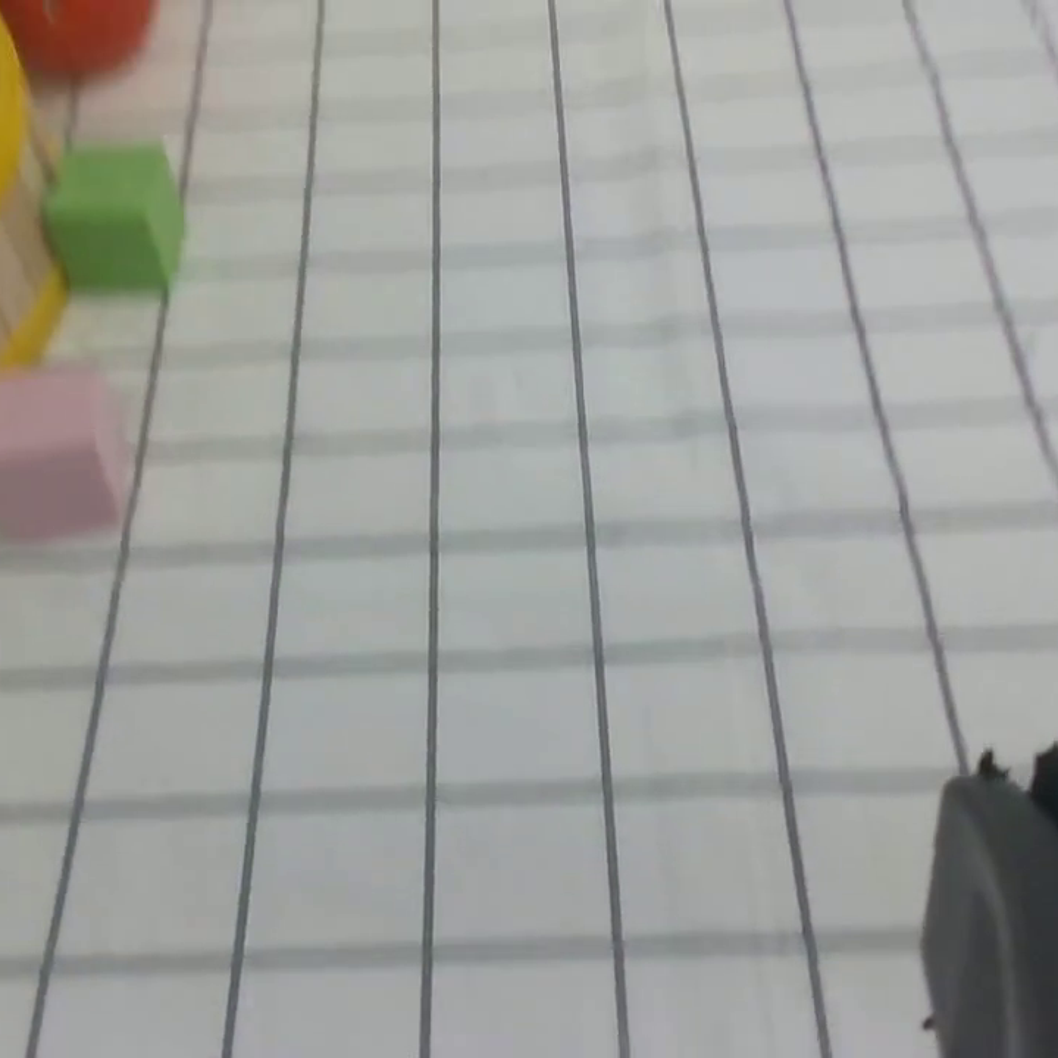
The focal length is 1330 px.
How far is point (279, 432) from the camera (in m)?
0.43
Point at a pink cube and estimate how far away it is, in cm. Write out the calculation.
Pixel: (53, 450)
Edge pixels: (35, 369), (68, 535)
Size in the image = sqrt((68 - 35)**2 + (535 - 369)**2) = 169 px
Actual size ~ 5.1 cm
Distance from the camera = focal length * actual size / size in the image = 1330 * 5.1 / 169 = 40.1 cm
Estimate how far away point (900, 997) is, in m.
0.32
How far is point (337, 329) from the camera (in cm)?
45.8
